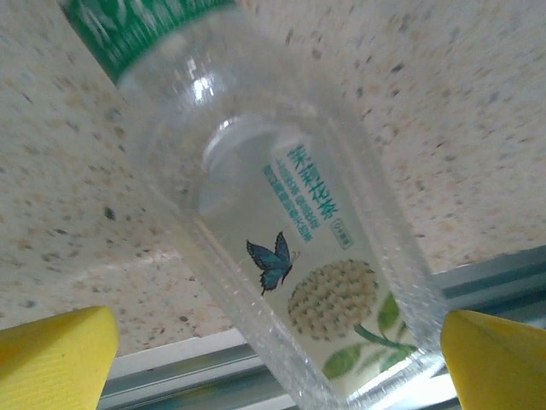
Input: Which side of the aluminium rail at x=162, y=367, left or right as the camera sees it, would you poke so that it slides closer to the butterfly label at x=275, y=263?
Output: Left.
Input: Were the wrist camera rolled upside down about its lens axis, would the butterfly label at x=275, y=263 show up to the right or left of the aluminium rail at x=162, y=367?
Output: Left.
Input: In a depth map from this camera where larger values mean farther, would the butterfly label at x=275, y=263 have a smaller value than the aluminium rail at x=162, y=367?
Output: Yes.
